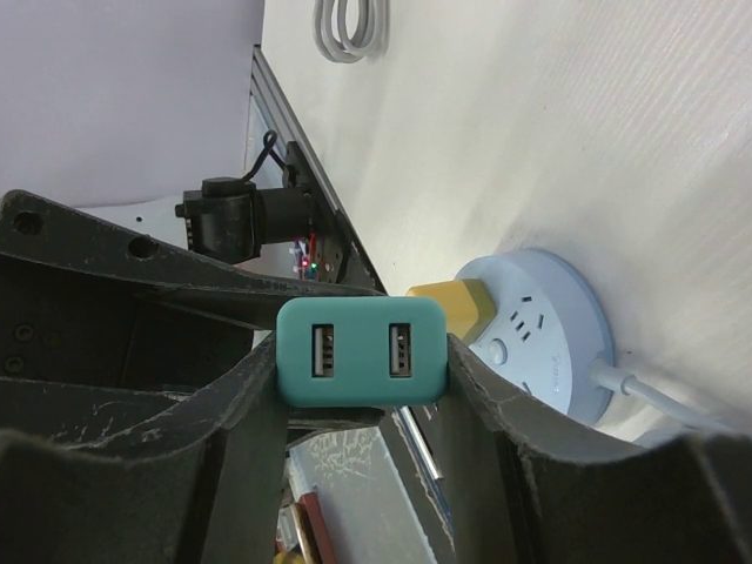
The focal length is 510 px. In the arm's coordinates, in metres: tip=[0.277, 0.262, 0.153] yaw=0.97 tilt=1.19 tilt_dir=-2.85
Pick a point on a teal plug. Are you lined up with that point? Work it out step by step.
Teal plug: pixel (362, 346)
Going straight down, the gripper lands at: (675, 280)
Offset right in the picture ~ 0.027 m (measured in the arm's xy plane; from this camera angle, the point appears left of the landing spot)
Offset up in the picture ~ 0.011 m (measured in the arm's xy plane; from this camera angle, the point appears below the landing spot)
Picture right, in the arm's axes = (cos(yaw), sin(yaw)) = (cos(0.97), sin(0.97)) = (0.565, 0.825)
Picture up, in the arm's axes = (-sin(yaw), cos(yaw)) = (-0.825, 0.565)
Move = offset right * picture right + offset up * picture up = 0.027 * (0.565, 0.825) + 0.011 * (-0.825, 0.565) = (0.006, 0.028) m
New position = tip + move = (0.277, 0.262) + (0.006, 0.028) = (0.283, 0.290) m
Length of the move = sqrt(0.006**2 + 0.028**2) = 0.029 m
Lined up (within 0.02 m)? 0.029 >= 0.02, so no
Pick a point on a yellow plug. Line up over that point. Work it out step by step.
Yellow plug: pixel (463, 299)
Going straight down, the gripper lands at: (675, 280)
Offset right in the picture ~ -0.084 m
Offset up in the picture ~ -0.024 m
Picture right, in the arm's axes = (cos(yaw), sin(yaw)) = (cos(0.97), sin(0.97)) = (0.565, 0.825)
Picture up, in the arm's axes = (-sin(yaw), cos(yaw)) = (-0.825, 0.565)
Move = offset right * picture right + offset up * picture up = -0.084 * (0.565, 0.825) + (-0.024) * (-0.825, 0.565) = (-0.028, -0.083) m
New position = tip + move = (0.277, 0.262) + (-0.028, -0.083) = (0.249, 0.179) m
Length of the move = sqrt((-0.028)**2 + (-0.083)**2) = 0.088 m
Lined up already (within 0.02 m)? 0.088 >= 0.02, so no
